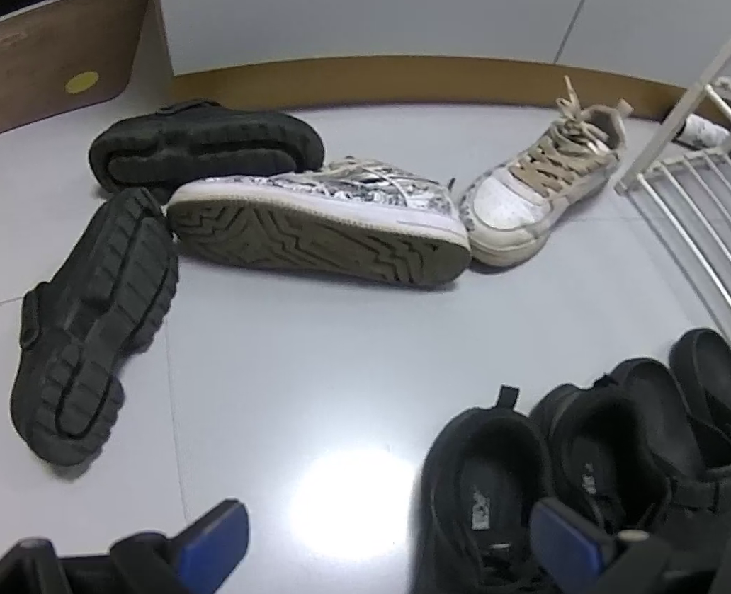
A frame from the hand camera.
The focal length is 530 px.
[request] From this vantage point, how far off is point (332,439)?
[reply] 45.0 centimeters.
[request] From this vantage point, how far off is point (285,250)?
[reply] 49.3 centimeters.
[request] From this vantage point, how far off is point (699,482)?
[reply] 36.9 centimeters.
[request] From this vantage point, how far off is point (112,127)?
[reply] 50.1 centimeters.
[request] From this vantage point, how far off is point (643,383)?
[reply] 47.1 centimeters.
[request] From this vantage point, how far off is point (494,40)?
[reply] 59.0 centimeters.
